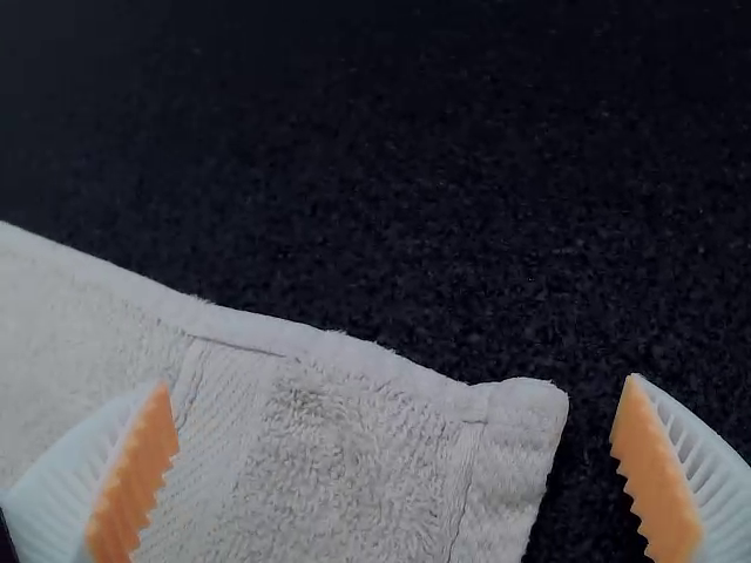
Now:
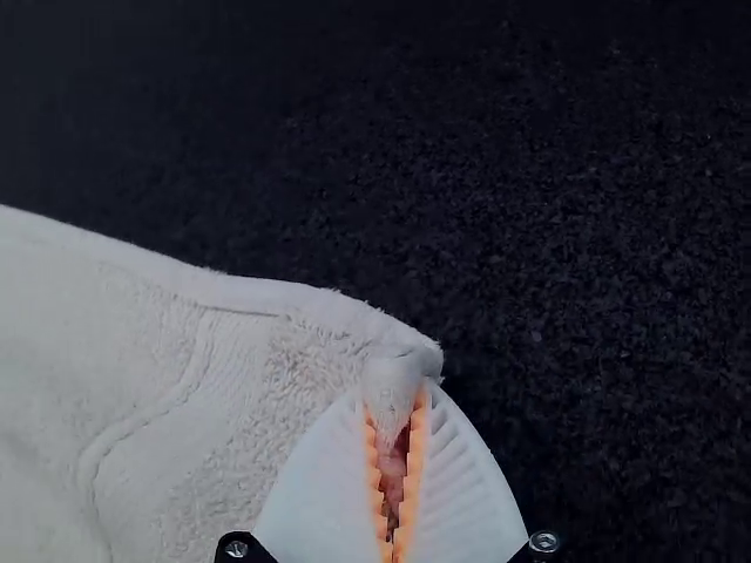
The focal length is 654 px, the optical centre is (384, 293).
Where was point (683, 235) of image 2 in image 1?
[674, 315]
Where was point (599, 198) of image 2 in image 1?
[586, 273]
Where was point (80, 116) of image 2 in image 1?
[28, 144]
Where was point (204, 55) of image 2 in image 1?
[159, 86]
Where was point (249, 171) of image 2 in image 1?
[205, 222]
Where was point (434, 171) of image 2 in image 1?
[408, 236]
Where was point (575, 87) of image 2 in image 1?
[561, 147]
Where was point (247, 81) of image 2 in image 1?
[203, 119]
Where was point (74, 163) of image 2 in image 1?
[21, 196]
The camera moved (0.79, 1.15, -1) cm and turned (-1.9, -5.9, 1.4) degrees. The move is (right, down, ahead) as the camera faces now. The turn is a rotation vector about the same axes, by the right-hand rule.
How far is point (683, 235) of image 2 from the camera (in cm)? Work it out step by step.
Match in image 1: (674, 315)
Lens distortion: too large to triangulate
Depth by eye ≈ 12.4 cm
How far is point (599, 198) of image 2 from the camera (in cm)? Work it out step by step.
Match in image 1: (586, 273)
Lens distortion: too large to triangulate
Depth by eye ≈ 13.5 cm
